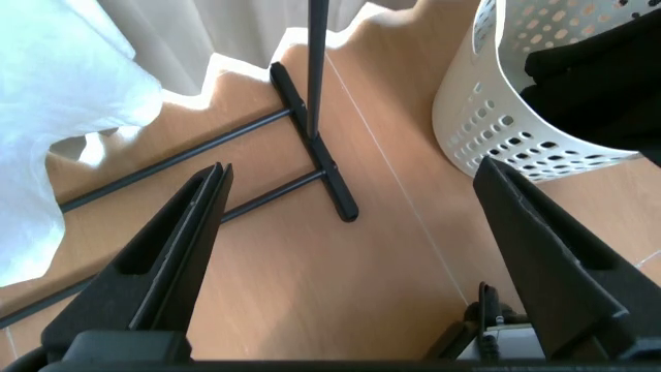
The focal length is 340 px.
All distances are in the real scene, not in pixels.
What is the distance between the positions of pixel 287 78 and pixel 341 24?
182 millimetres

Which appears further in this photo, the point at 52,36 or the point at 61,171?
the point at 61,171

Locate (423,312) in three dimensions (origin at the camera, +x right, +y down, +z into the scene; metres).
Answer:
(0.206, 0.268, 0.711)

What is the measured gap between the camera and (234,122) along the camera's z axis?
0.793 metres

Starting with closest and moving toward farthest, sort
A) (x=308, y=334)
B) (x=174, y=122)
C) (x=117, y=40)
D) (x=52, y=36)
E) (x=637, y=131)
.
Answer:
(x=52, y=36) < (x=117, y=40) < (x=637, y=131) < (x=308, y=334) < (x=174, y=122)

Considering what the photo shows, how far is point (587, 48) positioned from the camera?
57.2 centimetres

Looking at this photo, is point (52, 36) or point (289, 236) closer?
point (52, 36)

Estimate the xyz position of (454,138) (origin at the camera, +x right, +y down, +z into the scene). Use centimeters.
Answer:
(26.6, -9.5, 70.1)

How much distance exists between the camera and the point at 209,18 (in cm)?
67.4

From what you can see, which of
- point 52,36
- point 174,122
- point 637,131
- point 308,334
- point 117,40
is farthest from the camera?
point 174,122

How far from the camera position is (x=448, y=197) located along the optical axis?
77.4 cm

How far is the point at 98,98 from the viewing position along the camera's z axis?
35.6 cm

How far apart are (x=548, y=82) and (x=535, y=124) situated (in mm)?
254

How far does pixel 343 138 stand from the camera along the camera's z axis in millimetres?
796

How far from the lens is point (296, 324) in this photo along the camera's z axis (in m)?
0.692

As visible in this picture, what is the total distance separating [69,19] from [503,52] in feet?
2.750

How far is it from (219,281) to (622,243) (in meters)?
0.904

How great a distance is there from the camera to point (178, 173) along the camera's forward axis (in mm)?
753

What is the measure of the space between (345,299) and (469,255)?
289 mm

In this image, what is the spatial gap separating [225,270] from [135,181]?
0.274 meters

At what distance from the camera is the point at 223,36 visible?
71.9cm

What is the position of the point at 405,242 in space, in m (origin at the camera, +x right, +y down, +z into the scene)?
(0.173, 0.126, 0.744)

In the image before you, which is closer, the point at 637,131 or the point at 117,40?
the point at 117,40
